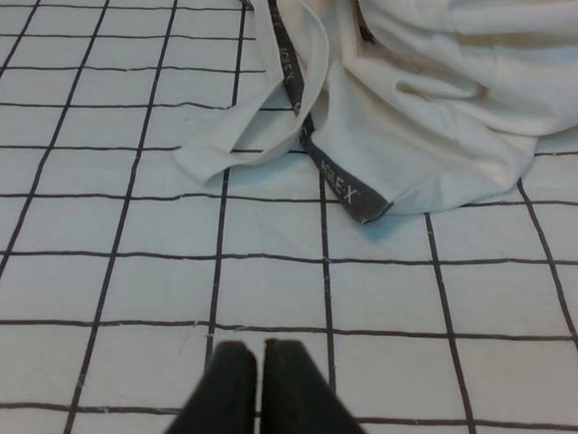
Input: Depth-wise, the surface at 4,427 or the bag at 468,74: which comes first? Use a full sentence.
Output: In the depth comparison of the surface at 4,427 and the bag at 468,74, the closer one is the surface at 4,427.
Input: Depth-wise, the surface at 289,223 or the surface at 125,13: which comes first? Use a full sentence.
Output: In the depth comparison of the surface at 289,223 and the surface at 125,13, the closer one is the surface at 289,223.
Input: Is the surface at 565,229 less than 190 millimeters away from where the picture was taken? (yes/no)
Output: no
